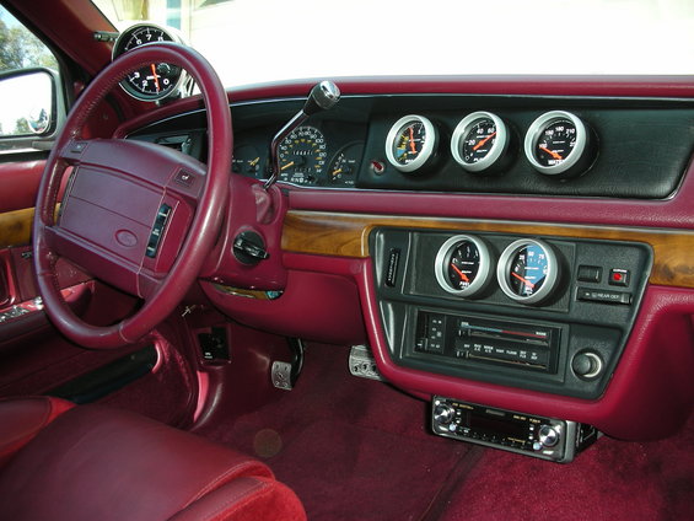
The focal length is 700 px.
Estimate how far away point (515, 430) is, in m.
0.906
